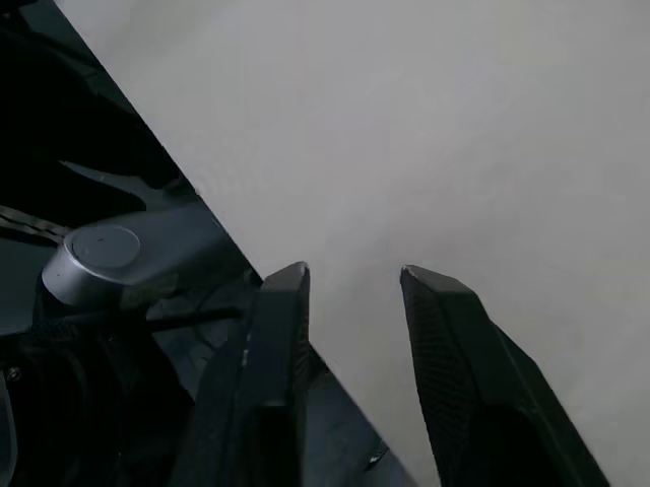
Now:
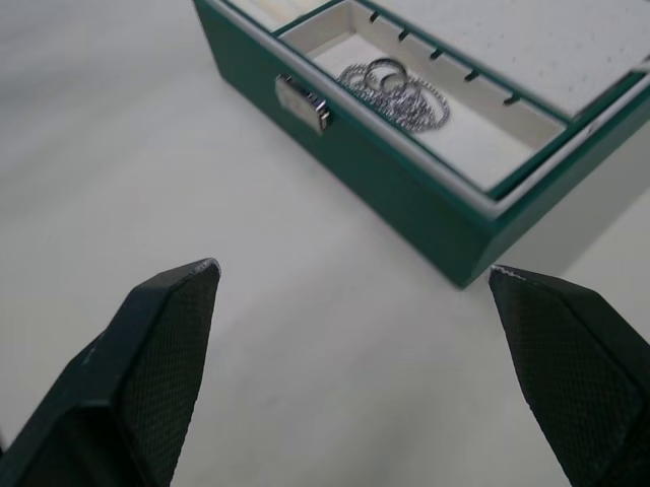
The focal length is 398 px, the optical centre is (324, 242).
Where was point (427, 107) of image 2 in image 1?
out of view
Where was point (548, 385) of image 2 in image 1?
on the gripper
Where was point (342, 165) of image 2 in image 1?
out of view
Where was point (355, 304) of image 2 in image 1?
[610, 63]
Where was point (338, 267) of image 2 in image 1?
[578, 28]
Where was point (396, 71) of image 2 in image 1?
out of view
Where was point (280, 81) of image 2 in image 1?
out of view
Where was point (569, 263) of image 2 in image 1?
out of view
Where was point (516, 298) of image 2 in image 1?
on the gripper
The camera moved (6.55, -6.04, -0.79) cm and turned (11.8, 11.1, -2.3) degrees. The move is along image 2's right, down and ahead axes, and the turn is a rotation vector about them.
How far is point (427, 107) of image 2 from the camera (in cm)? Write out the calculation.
In image 1: out of view, so can't triangulate
Estimated depth ≈ 23.4 cm
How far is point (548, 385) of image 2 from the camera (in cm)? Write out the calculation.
In image 1: it moves with the camera, so can't triangulate
Estimated depth ≈ 7.7 cm
